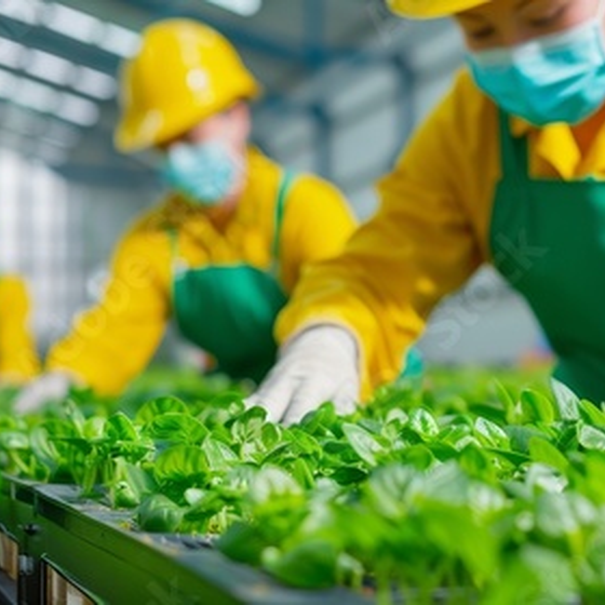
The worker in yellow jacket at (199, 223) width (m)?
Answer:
0.37 meters.
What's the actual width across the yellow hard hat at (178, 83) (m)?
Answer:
0.19 meters.
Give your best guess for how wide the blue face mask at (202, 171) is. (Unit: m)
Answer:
0.14 meters.
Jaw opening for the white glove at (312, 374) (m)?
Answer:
0.12 meters.
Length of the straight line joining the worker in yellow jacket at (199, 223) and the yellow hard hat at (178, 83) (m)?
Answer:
0.28 meters.
